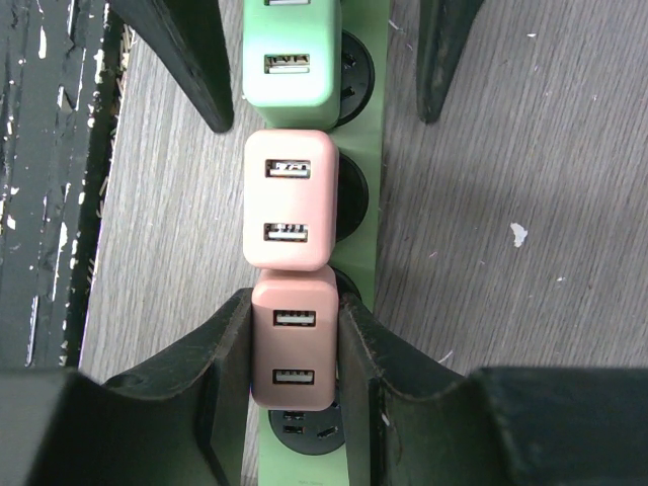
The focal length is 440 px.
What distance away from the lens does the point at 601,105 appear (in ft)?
0.61

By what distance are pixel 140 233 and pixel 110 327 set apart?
0.169ft

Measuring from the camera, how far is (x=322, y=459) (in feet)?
0.56

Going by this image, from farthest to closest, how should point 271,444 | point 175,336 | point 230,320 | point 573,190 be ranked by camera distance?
point 175,336
point 573,190
point 271,444
point 230,320

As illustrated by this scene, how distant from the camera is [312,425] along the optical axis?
0.16 metres

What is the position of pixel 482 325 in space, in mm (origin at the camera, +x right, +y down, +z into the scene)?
(72, 37, 201)

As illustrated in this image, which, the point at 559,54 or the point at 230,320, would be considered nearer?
the point at 230,320

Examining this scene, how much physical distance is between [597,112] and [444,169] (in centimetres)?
6.5

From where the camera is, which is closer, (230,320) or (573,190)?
(230,320)

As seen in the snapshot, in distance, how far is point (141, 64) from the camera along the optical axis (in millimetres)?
199

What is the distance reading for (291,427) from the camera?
0.548ft

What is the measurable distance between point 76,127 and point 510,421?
22.8 cm

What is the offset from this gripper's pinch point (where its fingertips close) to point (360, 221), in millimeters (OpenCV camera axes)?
(24, -28, 20)

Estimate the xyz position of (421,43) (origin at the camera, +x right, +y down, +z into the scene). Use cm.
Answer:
(2.7, -5.5, 12.2)

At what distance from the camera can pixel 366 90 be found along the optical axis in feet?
0.53

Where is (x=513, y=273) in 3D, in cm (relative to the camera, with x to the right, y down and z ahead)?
(8.4, 1.4, 19.7)

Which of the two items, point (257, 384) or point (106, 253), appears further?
point (106, 253)

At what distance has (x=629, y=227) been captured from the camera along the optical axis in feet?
0.63

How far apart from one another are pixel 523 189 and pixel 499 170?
13 mm

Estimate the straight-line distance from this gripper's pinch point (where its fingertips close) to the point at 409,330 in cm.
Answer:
7.7

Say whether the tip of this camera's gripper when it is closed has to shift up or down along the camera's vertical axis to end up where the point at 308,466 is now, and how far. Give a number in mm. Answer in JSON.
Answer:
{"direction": "down", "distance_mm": 69}

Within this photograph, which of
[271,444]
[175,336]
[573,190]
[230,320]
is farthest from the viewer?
[175,336]

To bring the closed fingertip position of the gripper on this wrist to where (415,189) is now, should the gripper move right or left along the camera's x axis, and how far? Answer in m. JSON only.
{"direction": "right", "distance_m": 0.051}

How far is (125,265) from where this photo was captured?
0.692 feet

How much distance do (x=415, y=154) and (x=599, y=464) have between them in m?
0.17

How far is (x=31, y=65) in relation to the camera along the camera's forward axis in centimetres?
20.1

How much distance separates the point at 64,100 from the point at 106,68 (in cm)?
2.6
